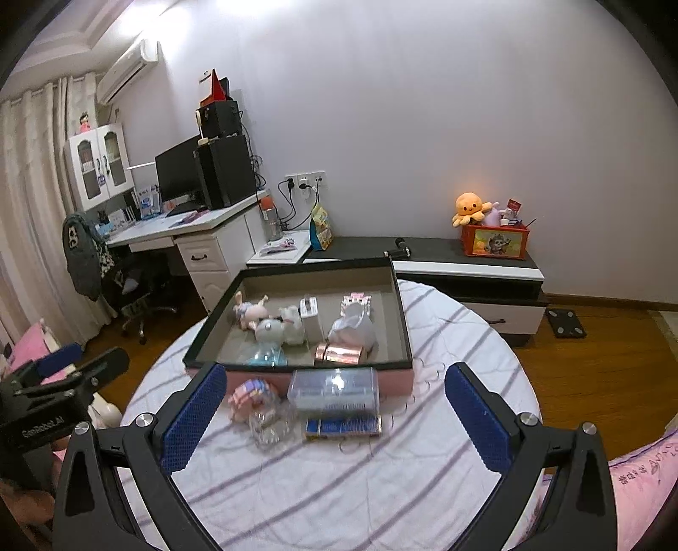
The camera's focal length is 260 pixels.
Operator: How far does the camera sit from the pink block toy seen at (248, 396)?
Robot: ~24.9 cm
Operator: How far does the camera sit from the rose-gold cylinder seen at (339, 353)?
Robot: ~28.4 cm
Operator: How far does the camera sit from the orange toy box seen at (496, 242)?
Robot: ~104.4 cm
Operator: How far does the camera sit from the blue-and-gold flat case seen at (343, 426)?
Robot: ~24.2 cm
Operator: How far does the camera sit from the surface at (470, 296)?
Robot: ~105.4 cm
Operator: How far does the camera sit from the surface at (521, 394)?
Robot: ~23.2 cm
